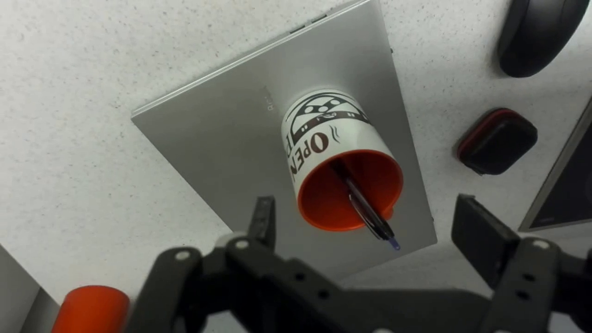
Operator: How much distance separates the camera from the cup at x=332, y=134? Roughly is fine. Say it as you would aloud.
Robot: Twenty-five centimetres.
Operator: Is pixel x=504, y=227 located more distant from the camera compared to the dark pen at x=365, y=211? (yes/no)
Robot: No.
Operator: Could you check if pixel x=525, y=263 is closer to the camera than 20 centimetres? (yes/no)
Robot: Yes.
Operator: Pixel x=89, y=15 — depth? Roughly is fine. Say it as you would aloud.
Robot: Twenty-six centimetres.
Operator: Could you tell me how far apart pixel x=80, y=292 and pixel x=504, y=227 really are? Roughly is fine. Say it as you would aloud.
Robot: Fifty-one centimetres.
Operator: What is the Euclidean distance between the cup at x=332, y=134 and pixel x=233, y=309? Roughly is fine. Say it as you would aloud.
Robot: Sixteen centimetres.
